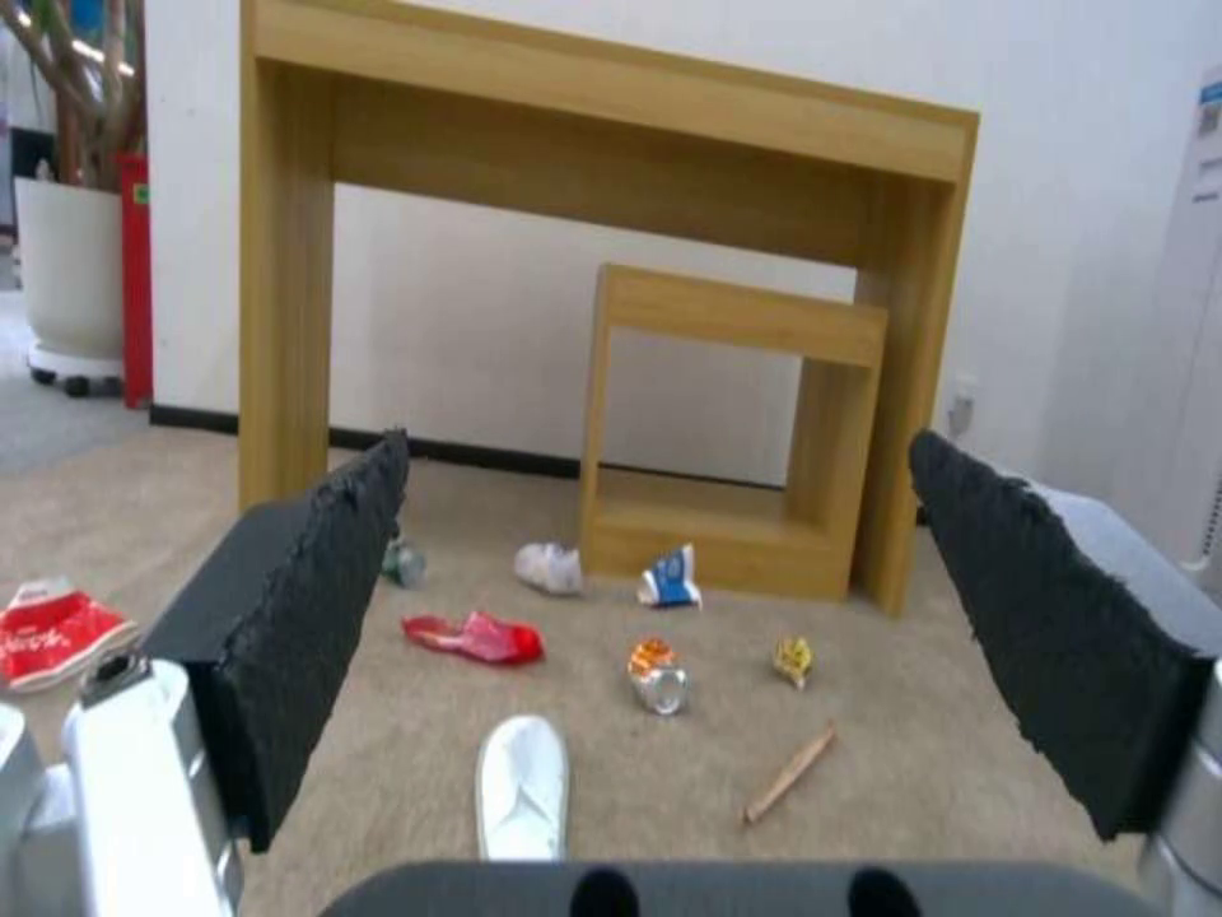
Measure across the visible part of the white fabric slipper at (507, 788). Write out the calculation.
Real size ≈ 10.2 cm
Edges: (475, 788), (567, 788)
Size in the image = 567 − 475 = 92 px
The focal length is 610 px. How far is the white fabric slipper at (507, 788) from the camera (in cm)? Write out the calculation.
Depth = focal length × real size ÷ size in the image = 610 × 10.2 ÷ 92 = 67.6 cm
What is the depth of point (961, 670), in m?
1.11
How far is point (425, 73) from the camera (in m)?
1.09
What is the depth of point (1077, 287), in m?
1.88
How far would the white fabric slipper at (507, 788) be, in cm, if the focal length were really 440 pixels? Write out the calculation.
Depth = focal length × real size ÷ size in the image = 440 × 10.2 ÷ 92 = 48.8 cm
